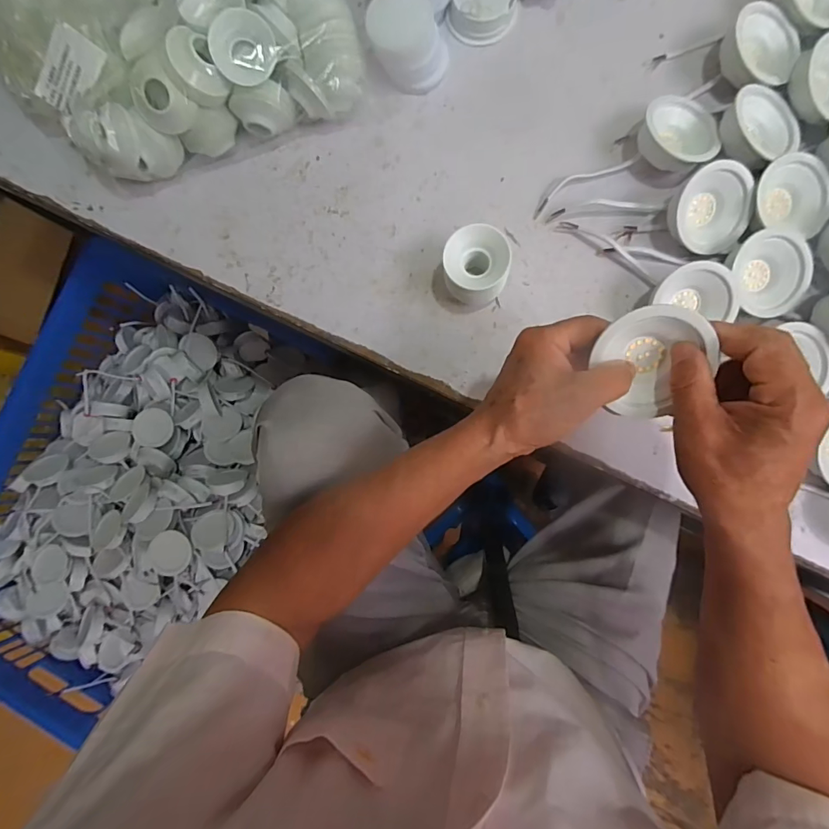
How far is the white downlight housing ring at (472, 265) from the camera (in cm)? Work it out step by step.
Endpoints: (476, 223), (476, 308)
Actual size ≈ 7.6 cm
Apparent size = 308 − 223 = 85 px
Focal length ≈ 450 px
Depth = focal length × actual size ÷ apparent size = 450 × 7.6 ÷ 85 = 40.2 cm
